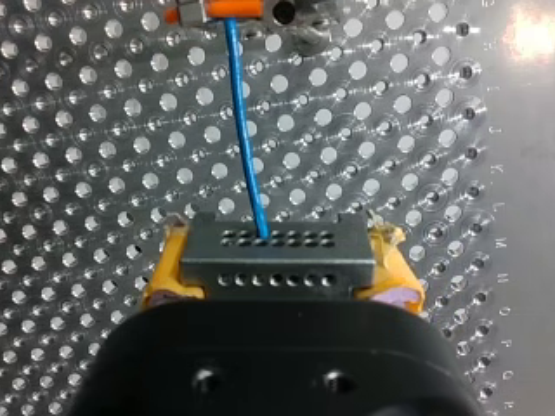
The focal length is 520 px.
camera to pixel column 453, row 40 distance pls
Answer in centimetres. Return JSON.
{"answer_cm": 24.9}

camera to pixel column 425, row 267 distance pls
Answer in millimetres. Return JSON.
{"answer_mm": 283}

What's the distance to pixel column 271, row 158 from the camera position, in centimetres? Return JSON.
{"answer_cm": 27.6}

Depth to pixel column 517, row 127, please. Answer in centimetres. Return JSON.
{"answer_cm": 25.7}

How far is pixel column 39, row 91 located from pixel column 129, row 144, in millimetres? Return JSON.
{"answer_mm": 55}

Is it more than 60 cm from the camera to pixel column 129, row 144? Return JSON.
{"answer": false}

